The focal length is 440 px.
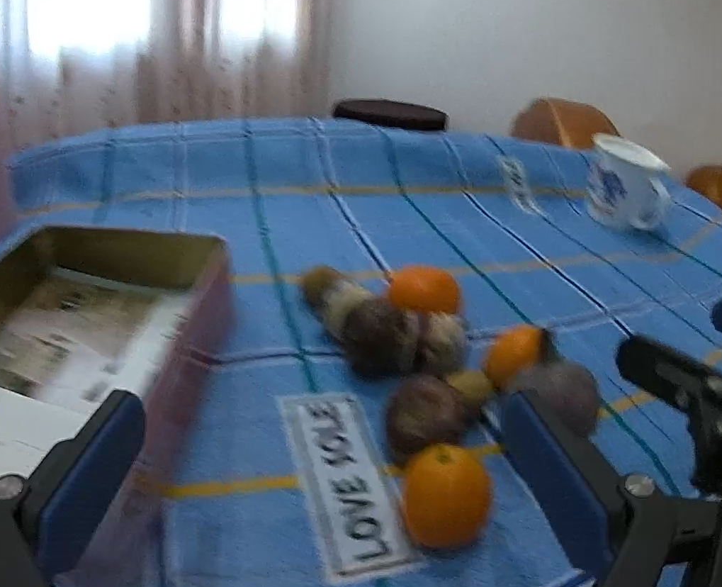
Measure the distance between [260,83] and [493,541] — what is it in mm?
2093

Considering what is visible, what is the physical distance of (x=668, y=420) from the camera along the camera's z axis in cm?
20.3

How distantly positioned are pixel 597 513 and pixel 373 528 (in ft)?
0.352

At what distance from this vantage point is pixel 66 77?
2.912ft

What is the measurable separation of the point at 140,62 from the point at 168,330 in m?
1.331

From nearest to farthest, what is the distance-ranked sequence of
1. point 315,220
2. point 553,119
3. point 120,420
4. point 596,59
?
point 120,420 < point 315,220 < point 553,119 < point 596,59

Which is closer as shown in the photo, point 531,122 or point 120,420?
point 120,420

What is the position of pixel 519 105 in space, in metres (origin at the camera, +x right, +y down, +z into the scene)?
(0.958, -1.093, 2.275)

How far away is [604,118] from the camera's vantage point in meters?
1.374

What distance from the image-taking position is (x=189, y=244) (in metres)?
0.244

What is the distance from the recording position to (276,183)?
16.86 inches

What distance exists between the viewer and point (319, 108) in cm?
239.8

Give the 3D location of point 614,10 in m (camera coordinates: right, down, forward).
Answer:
(1.554, -1.619, 1.824)

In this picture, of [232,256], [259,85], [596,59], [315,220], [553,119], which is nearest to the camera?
[232,256]

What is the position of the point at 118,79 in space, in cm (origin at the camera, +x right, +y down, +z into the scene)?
(-72.0, -64.3, 103.6)

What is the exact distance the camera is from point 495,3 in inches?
78.97

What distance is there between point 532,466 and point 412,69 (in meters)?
2.639

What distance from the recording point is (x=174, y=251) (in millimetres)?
247

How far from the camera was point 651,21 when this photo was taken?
1789mm

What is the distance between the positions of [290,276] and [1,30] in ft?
3.340

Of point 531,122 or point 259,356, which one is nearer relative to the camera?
point 259,356

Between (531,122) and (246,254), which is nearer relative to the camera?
(246,254)

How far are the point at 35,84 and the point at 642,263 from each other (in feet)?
4.150
